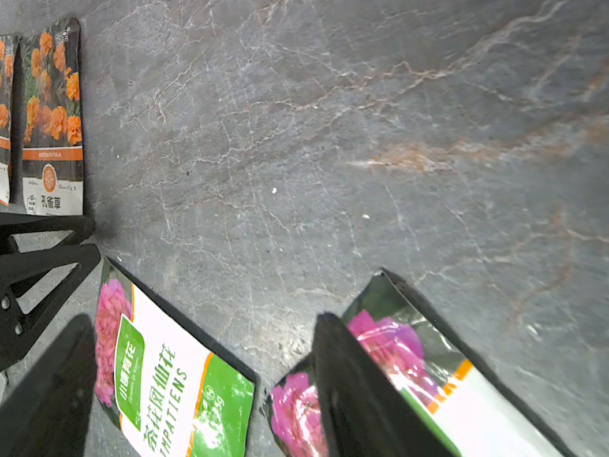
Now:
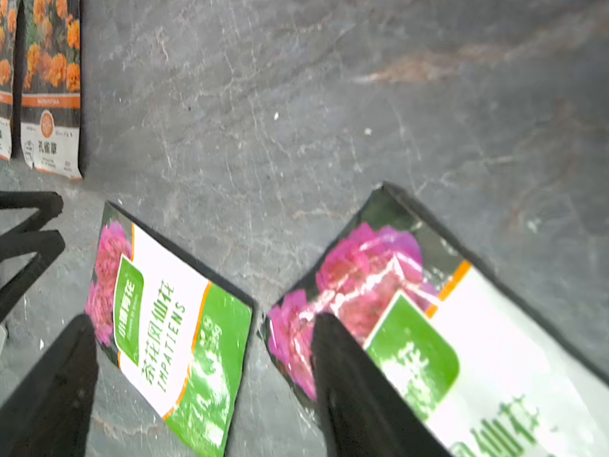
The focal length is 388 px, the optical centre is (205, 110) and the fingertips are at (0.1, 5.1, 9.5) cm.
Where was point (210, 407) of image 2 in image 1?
out of view
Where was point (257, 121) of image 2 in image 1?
[255, 193]
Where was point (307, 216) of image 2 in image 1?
[307, 295]
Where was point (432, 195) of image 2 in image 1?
[431, 287]
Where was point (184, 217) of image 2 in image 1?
[184, 282]
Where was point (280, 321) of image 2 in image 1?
[283, 402]
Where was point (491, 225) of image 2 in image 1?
[491, 324]
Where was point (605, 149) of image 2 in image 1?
[601, 261]
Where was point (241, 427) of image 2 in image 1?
out of view
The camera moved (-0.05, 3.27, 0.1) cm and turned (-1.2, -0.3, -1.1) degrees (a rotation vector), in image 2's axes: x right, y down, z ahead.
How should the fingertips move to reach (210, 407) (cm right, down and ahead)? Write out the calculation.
Same point in image 1: out of view, so can't triangulate
Depth ≈ 22.9 cm
Right of the camera ≈ 0.3 cm
Down from the camera ≈ 16.3 cm
From the fingertips = (right, down, depth) − fingertips = (0.3, 16.3, 22.9) − (0.1, 5.1, 9.5) = (0.2, 11.2, 13.4) cm
Between the fingers? no
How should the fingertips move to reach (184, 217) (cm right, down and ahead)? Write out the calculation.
Same point in image 1: (184, 282)
Lens distortion: small, but non-square pixels can throw off triangulation
Depth ≈ 24.8 cm
Right of the camera ≈ -1.4 cm
Down from the camera ≈ 6.4 cm
From the fingertips = (right, down, depth) − fingertips = (-1.4, 6.4, 24.8) − (0.1, 5.1, 9.5) = (-1.5, 1.3, 15.3) cm
Between the fingers? no
